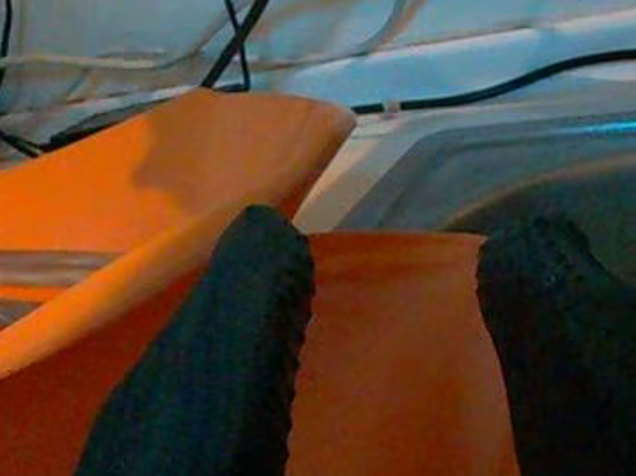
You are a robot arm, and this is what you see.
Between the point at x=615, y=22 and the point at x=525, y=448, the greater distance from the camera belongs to the point at x=615, y=22.
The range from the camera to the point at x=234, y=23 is 18.2 in.
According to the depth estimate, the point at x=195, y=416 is 2.5 in from the camera.
